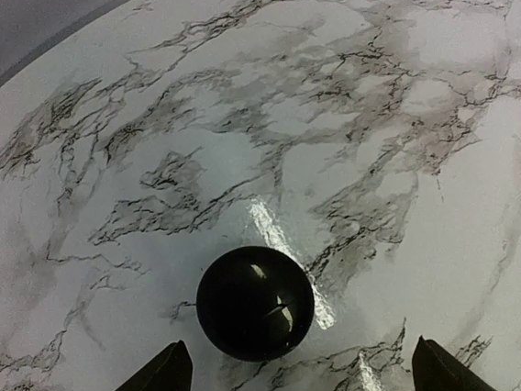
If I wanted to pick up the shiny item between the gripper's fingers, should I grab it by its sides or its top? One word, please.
Sides
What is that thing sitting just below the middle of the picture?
A glossy black round object
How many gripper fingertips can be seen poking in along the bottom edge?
Two gripper fingertips are visible along the bottom edge.
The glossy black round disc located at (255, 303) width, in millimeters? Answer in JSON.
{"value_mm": 48}
